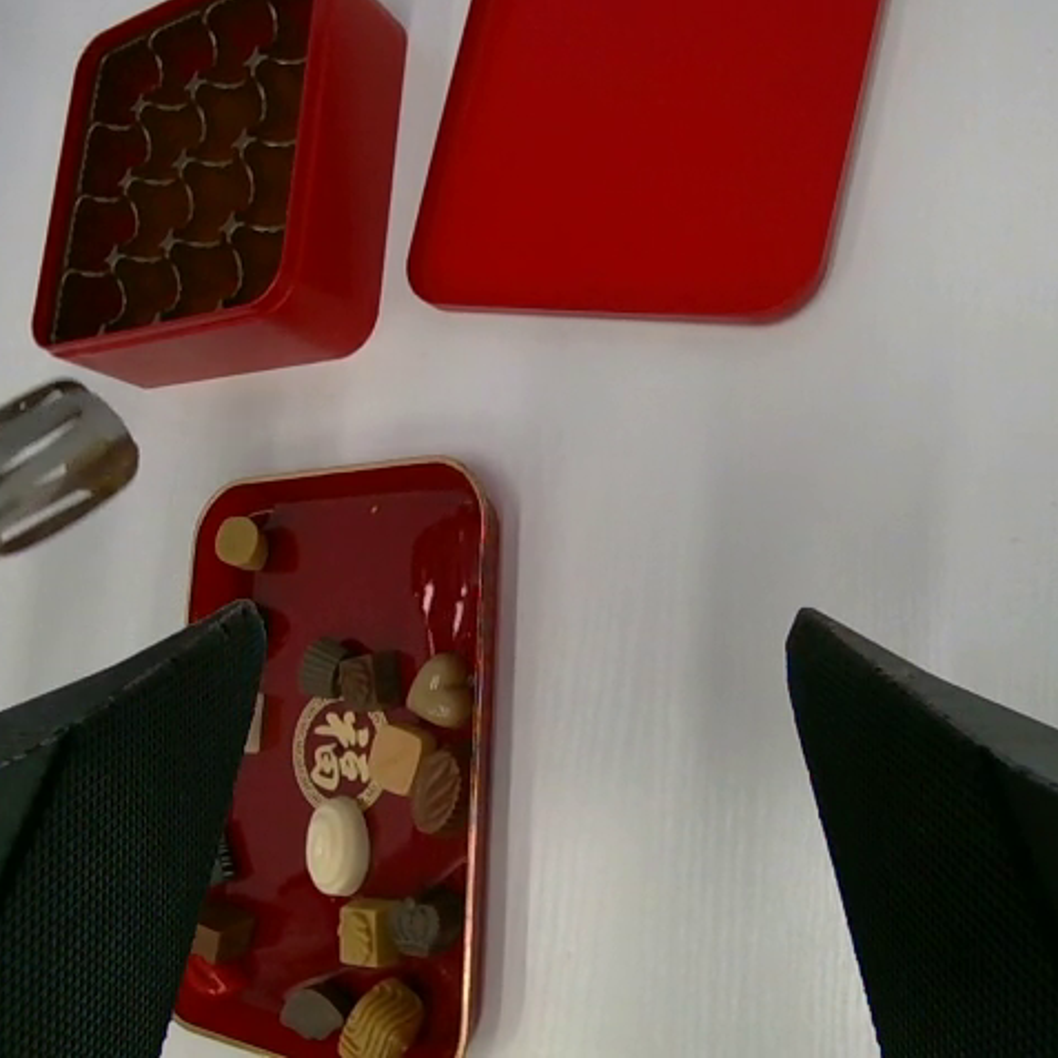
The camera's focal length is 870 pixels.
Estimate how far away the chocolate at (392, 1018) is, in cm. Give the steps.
Real span ≈ 2.7 cm
Endpoints: (349, 1018), (422, 1018)
Apparent span = 422 − 349 = 73 px
Depth = focal length × real span ÷ apparent span = 870 × 2.7 ÷ 73 = 32.2 cm
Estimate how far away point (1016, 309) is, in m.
0.273
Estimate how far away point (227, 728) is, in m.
0.133
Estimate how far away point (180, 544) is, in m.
0.448
